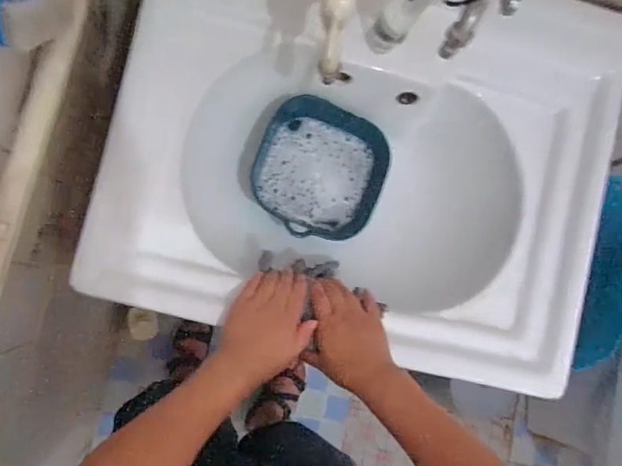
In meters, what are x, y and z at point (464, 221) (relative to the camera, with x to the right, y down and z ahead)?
(0.202, -0.014, 0.658)

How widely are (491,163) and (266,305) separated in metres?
0.361

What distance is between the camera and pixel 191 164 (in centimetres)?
56.5

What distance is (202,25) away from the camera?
0.601 m

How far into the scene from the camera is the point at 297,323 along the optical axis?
0.519 meters

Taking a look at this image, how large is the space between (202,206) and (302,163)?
0.571ft

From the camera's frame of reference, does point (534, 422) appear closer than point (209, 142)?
No

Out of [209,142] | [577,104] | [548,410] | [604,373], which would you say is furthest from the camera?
[548,410]

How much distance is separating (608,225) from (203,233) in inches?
42.79

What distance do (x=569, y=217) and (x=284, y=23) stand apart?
0.433 m

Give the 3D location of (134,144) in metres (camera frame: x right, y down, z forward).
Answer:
(-0.208, -0.103, 0.516)

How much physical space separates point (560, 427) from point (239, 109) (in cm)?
129.7

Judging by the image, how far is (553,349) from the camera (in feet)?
1.980

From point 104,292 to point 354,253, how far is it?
1.181 feet

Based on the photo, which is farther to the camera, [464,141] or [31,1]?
[464,141]

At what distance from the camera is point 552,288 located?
0.621m

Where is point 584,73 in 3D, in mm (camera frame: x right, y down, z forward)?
(339, -200, 644)

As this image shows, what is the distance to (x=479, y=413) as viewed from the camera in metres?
1.514

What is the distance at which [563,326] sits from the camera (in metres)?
0.609

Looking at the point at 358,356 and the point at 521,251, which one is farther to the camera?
the point at 521,251

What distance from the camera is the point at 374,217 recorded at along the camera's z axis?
689 mm

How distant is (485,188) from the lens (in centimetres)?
65.1

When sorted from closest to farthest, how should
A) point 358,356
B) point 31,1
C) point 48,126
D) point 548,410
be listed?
1. point 31,1
2. point 48,126
3. point 358,356
4. point 548,410
